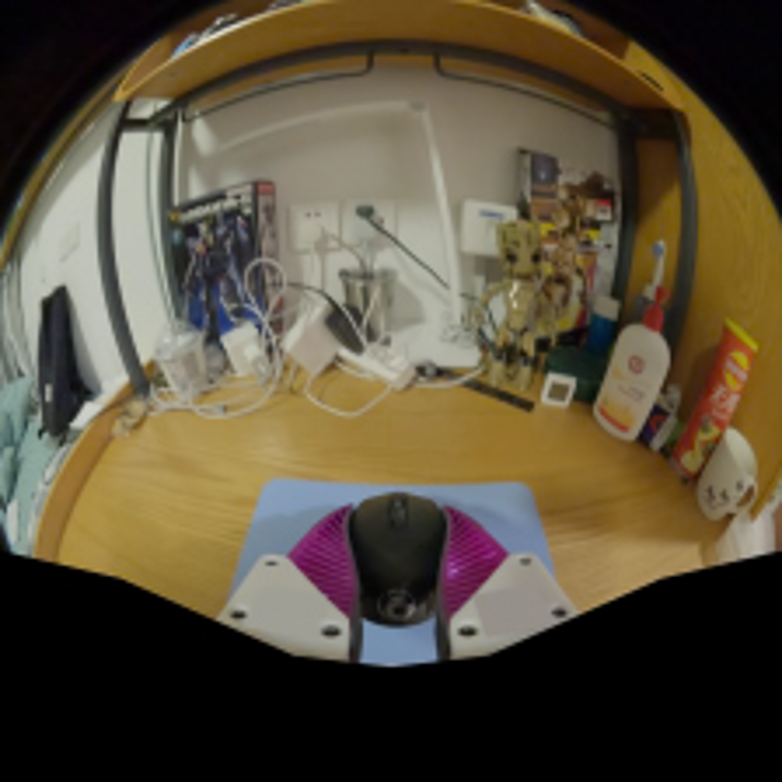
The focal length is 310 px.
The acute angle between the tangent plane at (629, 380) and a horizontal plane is 89 degrees.
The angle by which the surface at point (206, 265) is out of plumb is 0 degrees.
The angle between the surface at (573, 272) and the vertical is 0 degrees.
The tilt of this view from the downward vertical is 55 degrees.
